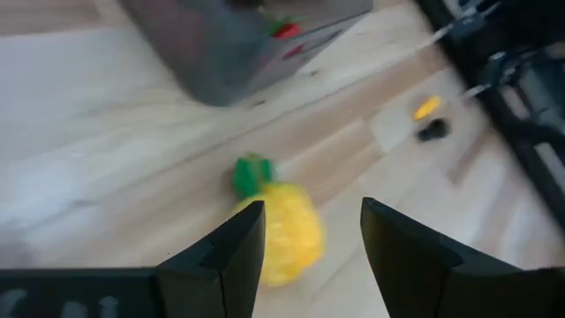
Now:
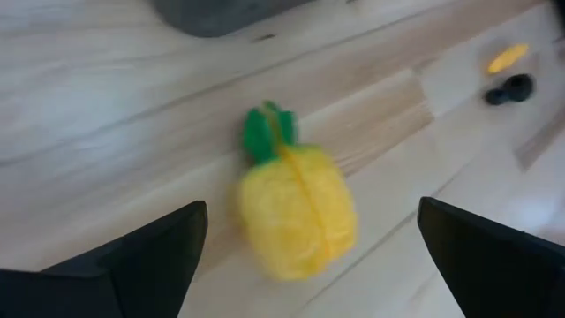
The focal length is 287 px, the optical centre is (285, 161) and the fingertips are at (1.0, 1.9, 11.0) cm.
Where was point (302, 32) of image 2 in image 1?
[283, 98]
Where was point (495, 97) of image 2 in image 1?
[424, 136]
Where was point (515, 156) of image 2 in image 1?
[447, 178]
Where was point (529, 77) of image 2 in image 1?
[444, 120]
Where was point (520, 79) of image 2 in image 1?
[438, 121]
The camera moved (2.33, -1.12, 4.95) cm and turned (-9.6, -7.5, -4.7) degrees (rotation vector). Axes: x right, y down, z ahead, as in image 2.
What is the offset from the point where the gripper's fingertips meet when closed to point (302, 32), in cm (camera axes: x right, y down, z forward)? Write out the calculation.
In image 1: (283, 98)
Lens distortion: small
With the camera's turn undone = (283, 98) rotated by (9.6, 7.5, 4.7) degrees = (329, 46)
Shift in x = 329 - 302 = 27 px
Pixels from centre = 329 - 285 = 44 px
Depth = (focal length × move right - pixels from centre × move ahead) / shift = (287 × 2.33 - 44 × 4.95) / 27 = (668.71 - 217.8) / 27 = 450.91 / 27 = 16.7 cm
Right of the camera = (x - centre x) × depth / focal length = (302 - 285) × 16.7 / 287 = 1.0 cm
Down from the camera = (y - centre y) × depth / focal length = (32 - 161) × 16.7 / 287 = -7.5 cm
From the fingertips = (right, down, depth) - fingertips = (1.0, -7.5, 16.7) - (1.0, 1.9, 11.0) = (0.0, -9.4, 5.7) cm
Between the fingers? no
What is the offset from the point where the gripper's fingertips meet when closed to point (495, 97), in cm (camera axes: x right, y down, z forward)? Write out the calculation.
In image 1: (424, 136)
Lens distortion: small
With the camera's turn undone = (424, 136) rotated by (9.6, 7.5, 4.7) degrees = (482, 97)
Shift in x = 482 - 495 = -13 px
Pixels from centre = 482 - 285 = 197 px
Depth = (focal length × move right - pixels from centre × move ahead) / shift = (287 × 2.33 - 197 × 4.95) / (-13) = (668.71 - 975.15) / (-13) = -306.44 / (-13) = 23.6 cm
Right of the camera ≈ 17.6 cm
Down from the camera ≈ -5.3 cm
From the fingertips = (right, down, depth) - fingertips = (17.6, -5.3, 23.6) - (1.0, 1.9, 11.0) = (16.6, -7.2, 12.6) cm
Between the fingers? no
